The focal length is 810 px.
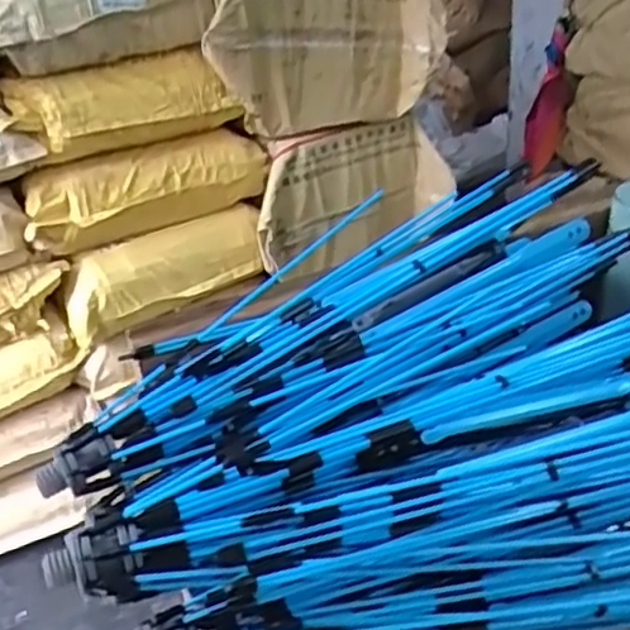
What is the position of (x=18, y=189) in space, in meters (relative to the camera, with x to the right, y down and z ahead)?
(-0.488, -0.207, 1.314)

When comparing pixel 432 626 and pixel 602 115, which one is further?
pixel 602 115

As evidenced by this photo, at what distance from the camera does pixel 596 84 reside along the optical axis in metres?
2.077

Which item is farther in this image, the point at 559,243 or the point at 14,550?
the point at 14,550

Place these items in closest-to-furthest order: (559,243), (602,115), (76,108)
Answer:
(559,243) < (76,108) < (602,115)

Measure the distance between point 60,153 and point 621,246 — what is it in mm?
1077

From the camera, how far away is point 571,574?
36.2 centimetres

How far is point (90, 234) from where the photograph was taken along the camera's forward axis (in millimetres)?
1328

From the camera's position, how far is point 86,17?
121.5cm

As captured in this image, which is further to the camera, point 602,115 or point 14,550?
point 602,115

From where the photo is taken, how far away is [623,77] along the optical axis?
206.6 cm

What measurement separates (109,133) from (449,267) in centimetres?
99.3

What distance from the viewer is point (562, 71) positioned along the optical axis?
6.880 feet

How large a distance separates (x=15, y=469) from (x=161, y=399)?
3.736 feet

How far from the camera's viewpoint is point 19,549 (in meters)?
1.407

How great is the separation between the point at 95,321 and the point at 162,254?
16.4 cm

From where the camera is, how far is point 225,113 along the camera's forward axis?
1.355 m

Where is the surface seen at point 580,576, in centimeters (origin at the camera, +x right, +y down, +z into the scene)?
(11.7, 11.5, 36.0)

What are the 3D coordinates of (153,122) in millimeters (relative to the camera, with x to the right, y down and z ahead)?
(-265, -316, 1319)

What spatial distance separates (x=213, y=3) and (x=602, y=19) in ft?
3.557

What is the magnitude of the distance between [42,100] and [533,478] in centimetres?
105.5

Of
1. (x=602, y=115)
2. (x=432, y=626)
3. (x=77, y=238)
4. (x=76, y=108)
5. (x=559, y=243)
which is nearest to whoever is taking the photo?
(x=432, y=626)

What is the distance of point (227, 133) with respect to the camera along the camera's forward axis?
1.382 metres
